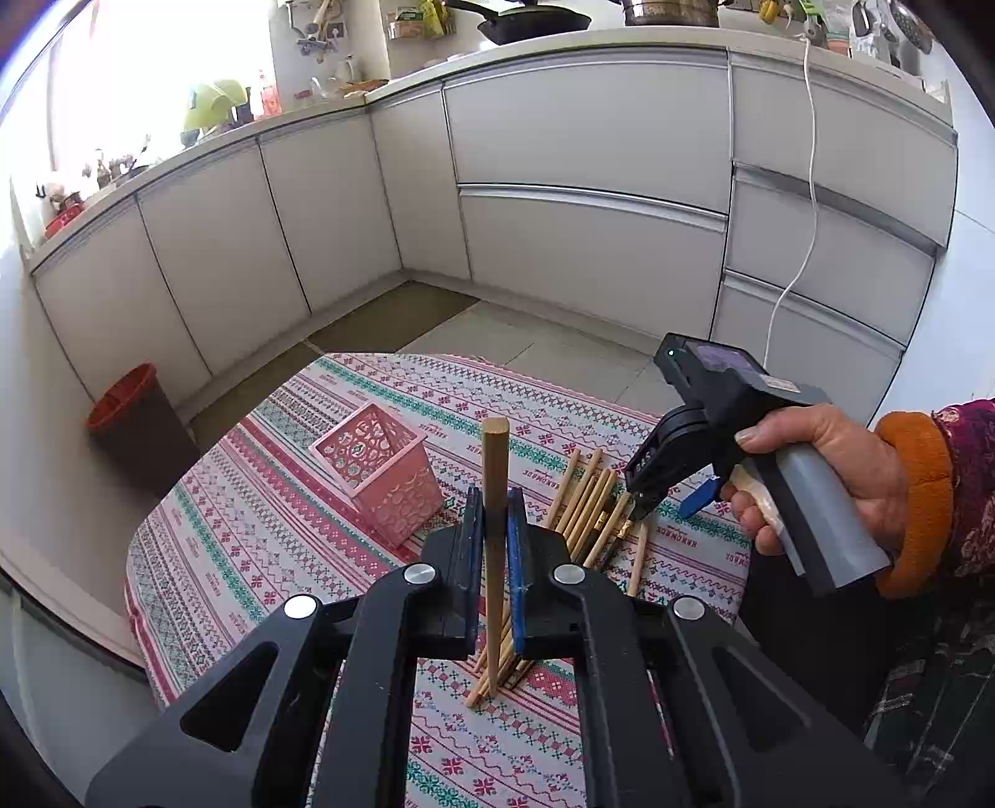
Measured in 3D, the distance from the pink basket at (385, 470) to the striped patterned cloth at (257, 526) is 226 millimetres.
At full length, the pink basket measures close to 118 millimetres.
The striped patterned cloth lies at roughly 359 millimetres from the camera.
